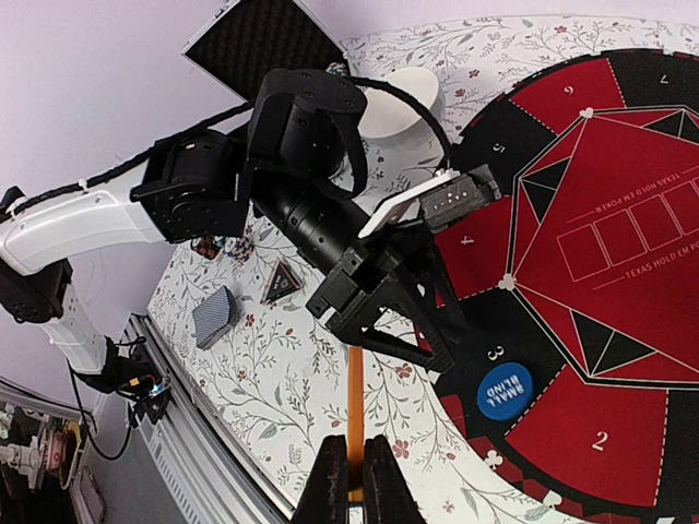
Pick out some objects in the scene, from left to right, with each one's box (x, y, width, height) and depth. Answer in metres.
black mesh panel: [186, 0, 158, 99], 0.531 m
gray striped object: [192, 286, 44, 63], 0.504 m
black triangular object: [263, 261, 37, 42], 0.473 m
white bowl: [358, 67, 87, 84], 0.393 m
red black poker mat: [435, 49, 264, 474], 0.269 m
blue round button: [477, 362, 56, 59], 0.257 m
black triangular object: [522, 179, 33, 44], 0.320 m
black triangular object: [523, 159, 46, 31], 0.321 m
black triangular object: [572, 311, 42, 60], 0.246 m
black triangular object: [593, 332, 61, 42], 0.229 m

